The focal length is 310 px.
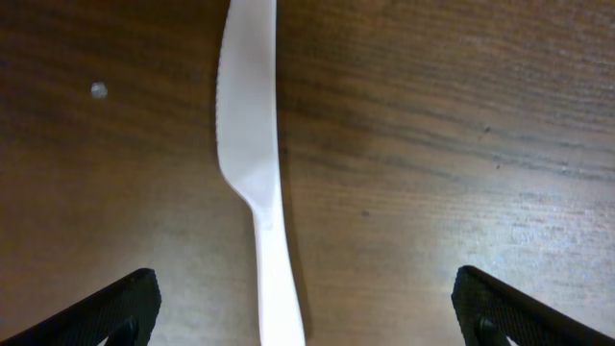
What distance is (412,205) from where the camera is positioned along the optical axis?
0.416 feet

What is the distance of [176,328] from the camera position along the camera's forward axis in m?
0.158

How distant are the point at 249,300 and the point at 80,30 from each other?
0.415 feet

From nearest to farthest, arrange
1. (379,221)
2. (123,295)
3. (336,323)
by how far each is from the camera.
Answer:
1. (123,295)
2. (379,221)
3. (336,323)

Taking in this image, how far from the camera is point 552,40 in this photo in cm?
10.1

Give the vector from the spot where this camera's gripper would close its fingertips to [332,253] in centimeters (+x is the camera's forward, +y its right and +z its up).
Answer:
(4.2, 1.1, -0.1)

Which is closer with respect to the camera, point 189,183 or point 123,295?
point 123,295

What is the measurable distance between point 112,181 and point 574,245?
196 millimetres

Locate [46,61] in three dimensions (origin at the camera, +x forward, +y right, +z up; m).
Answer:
(0.105, -0.089, 0.038)

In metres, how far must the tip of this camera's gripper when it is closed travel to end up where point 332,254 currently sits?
0.044

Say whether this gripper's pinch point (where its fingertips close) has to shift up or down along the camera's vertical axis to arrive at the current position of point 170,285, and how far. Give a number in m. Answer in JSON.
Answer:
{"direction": "down", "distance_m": 0.019}

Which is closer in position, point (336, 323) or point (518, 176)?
point (518, 176)

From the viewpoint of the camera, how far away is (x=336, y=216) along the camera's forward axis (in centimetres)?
12.9

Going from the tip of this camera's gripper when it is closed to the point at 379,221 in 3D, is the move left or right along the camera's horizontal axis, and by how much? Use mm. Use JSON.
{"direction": "right", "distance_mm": 30}

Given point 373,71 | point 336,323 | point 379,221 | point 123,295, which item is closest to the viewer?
point 123,295

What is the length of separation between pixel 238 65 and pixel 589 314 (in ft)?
0.653

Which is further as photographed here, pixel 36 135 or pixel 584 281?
pixel 584 281

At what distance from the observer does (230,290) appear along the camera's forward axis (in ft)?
0.482

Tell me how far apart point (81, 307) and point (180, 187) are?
0.061 m

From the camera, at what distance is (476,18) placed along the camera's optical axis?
0.323ft

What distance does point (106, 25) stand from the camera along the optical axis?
100 millimetres

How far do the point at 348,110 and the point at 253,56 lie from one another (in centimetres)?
3.7

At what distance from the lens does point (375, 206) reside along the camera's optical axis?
0.127 metres

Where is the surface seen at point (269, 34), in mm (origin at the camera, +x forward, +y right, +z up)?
(100, -13, 45)

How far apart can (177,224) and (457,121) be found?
0.118 metres

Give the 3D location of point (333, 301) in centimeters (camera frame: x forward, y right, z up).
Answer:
(14.9, 1.2, -6.1)

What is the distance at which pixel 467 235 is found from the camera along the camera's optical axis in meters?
0.133
